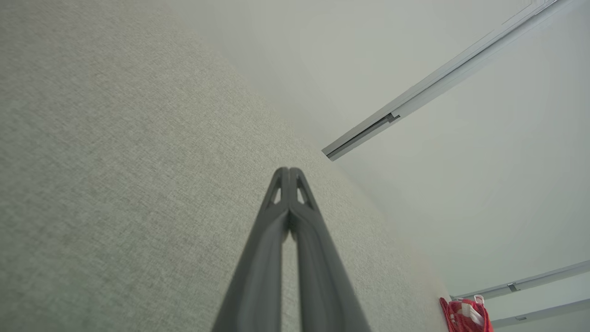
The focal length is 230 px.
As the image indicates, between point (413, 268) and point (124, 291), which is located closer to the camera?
point (124, 291)

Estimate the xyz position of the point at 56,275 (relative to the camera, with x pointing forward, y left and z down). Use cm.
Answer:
(10.8, 12.1, 6.0)

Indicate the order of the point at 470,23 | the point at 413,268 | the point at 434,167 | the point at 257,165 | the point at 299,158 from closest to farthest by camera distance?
the point at 257,165 → the point at 299,158 → the point at 413,268 → the point at 470,23 → the point at 434,167

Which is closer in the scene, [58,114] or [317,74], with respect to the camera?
[58,114]

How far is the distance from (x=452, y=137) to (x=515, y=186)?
0.317 meters

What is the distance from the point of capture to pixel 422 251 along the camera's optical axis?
982 mm

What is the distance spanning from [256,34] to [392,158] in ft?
1.892

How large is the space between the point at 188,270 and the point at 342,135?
0.656 metres

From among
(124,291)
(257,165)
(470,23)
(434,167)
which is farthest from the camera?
(434,167)

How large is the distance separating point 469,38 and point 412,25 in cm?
15.0

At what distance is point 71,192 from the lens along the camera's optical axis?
0.424 ft

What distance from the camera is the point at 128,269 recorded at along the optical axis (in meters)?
0.131

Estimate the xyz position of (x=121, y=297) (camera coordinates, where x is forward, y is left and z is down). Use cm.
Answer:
(12.2, 9.7, 7.8)

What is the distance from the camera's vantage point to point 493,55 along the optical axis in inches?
21.90

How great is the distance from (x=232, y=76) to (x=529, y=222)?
1.156 metres

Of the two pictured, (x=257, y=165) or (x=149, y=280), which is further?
(x=257, y=165)

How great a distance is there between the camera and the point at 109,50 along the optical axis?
0.203 m

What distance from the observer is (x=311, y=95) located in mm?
689

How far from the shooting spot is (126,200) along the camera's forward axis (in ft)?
0.487

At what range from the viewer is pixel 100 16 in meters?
0.219

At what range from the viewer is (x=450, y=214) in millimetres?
851

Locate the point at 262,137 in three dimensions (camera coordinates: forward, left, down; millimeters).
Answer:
(308, 43, -30)

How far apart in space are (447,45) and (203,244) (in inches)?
27.82
